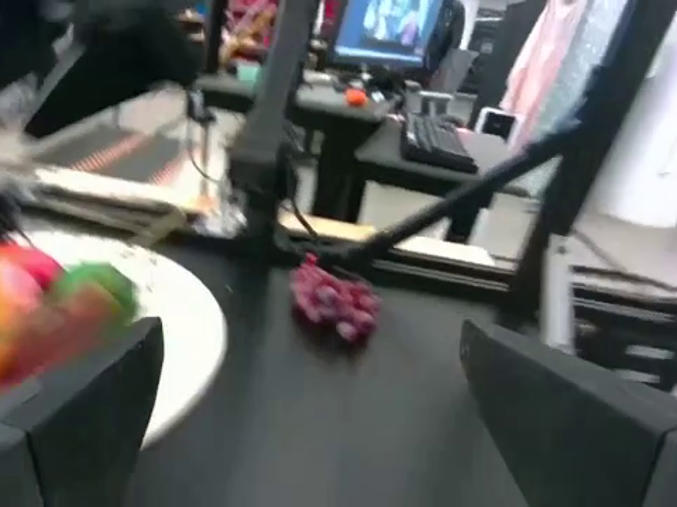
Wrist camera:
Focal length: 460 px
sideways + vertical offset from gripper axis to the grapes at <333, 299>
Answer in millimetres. right 50 millimetres; down 146 millimetres
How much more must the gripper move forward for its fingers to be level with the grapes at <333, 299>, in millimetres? 333 millimetres
